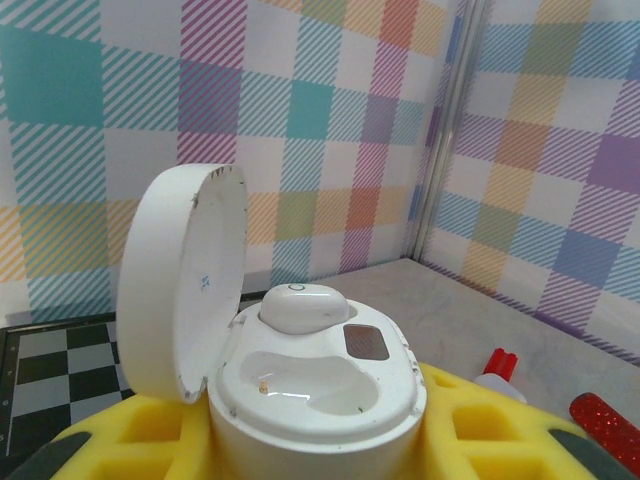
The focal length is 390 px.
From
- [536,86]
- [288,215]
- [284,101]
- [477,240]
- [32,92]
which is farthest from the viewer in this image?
[477,240]

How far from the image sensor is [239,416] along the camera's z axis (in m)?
0.059

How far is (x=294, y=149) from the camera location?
64.2cm

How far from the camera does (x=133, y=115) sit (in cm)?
46.7

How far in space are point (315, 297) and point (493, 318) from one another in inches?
27.55

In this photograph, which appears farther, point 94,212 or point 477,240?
point 477,240

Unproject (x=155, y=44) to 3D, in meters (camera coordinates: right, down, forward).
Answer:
(-0.186, -0.230, 0.456)

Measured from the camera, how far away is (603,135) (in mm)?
682

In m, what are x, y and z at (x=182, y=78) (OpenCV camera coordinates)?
(-0.165, -0.204, 0.489)

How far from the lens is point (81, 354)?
397 millimetres

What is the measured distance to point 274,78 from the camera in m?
0.572

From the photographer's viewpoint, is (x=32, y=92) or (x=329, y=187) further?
(x=329, y=187)

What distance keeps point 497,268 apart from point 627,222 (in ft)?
0.808

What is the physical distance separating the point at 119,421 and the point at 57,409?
0.346m

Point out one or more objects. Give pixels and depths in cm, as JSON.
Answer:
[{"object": "empty socket", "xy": [300, 385], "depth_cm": 6.6}, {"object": "charging case", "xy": [395, 385], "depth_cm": 6.5}, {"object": "seated earbud", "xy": [300, 305], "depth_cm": 8.6}]

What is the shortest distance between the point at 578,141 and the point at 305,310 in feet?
2.673

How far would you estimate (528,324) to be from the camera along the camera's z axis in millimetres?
697

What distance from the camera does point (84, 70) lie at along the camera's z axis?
1.377ft
